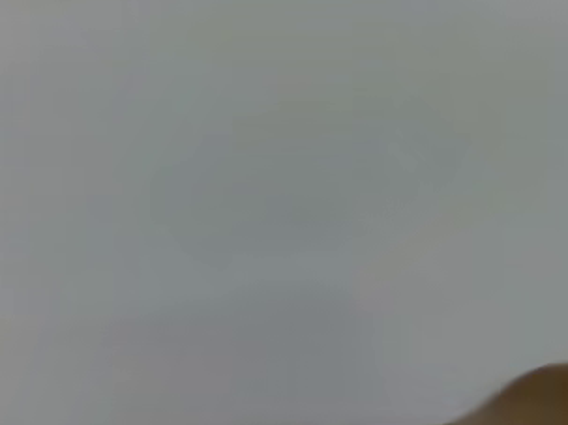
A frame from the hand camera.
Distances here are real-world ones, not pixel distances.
The direct distance between the spot at pixel <194, 141> and the spot at pixel <400, 111> works out to 9.5cm.
The distance from the camera to the spot at pixel <167, 146> is 52.3cm.
The estimated depth of the spot at pixel <194, 141> from the camera is 52.3cm.
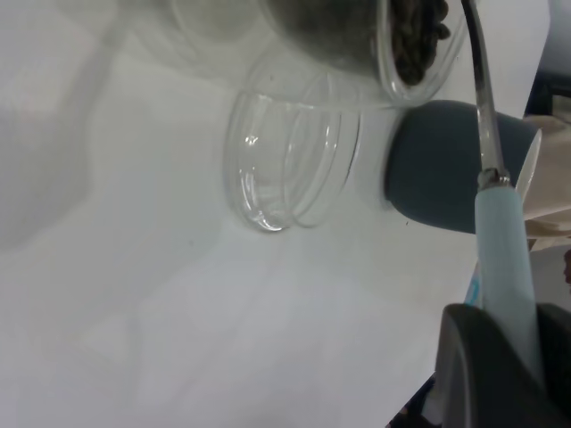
The direct distance between the spot at pixel <129, 295> and the spot at pixel <453, 162> works out to 24.4cm.
The distance from the camera to the spot at pixel <358, 316> is 44.9cm.
The estimated depth of the spot at pixel <423, 315> from the camera is 69.0cm.
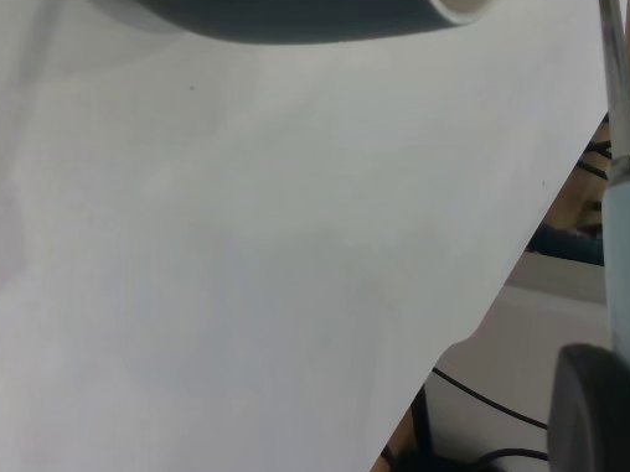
The direct distance between the spot at pixel <79, 332> and the spot at pixel <520, 304> works out to 195.6cm.
The distance from the camera to the spot at pixel <55, 279> is 20.5cm.
The estimated depth of the spot at pixel <504, 206> from the camera is 51.8cm.
